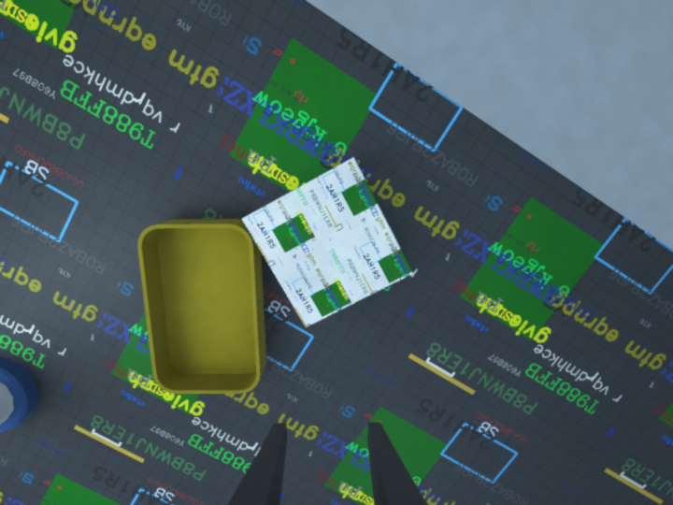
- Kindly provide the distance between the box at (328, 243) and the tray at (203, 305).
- 16.7 centimeters
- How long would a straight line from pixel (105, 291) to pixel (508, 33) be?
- 108.6 centimeters
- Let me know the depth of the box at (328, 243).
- 39.6 centimeters
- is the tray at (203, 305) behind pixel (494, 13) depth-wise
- no
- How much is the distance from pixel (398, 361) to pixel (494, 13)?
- 96.5 centimeters
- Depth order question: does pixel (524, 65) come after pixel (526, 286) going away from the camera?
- yes
